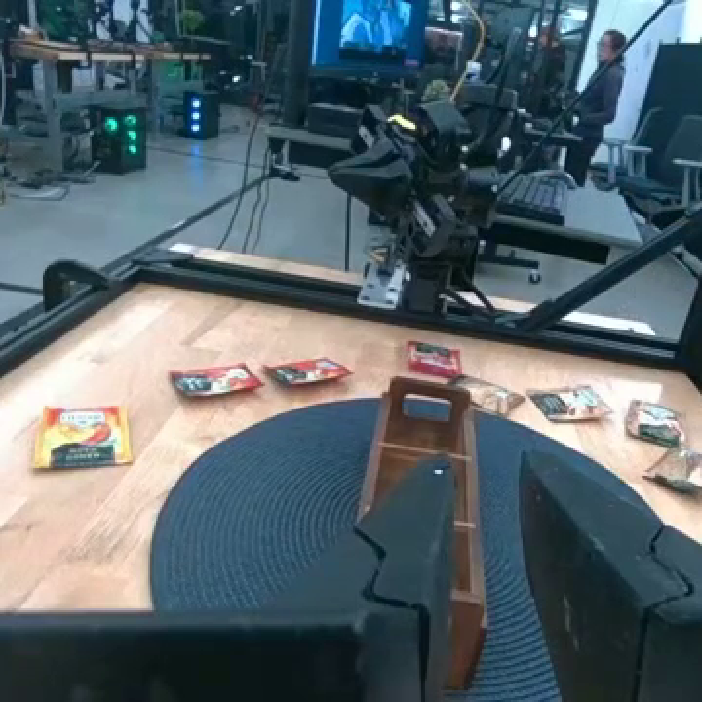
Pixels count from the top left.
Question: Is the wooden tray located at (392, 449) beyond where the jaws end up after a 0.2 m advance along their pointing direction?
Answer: yes

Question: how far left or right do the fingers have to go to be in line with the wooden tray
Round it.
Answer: left: 0.03 m

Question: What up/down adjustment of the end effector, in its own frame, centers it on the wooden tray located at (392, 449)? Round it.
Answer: down: 0.17 m

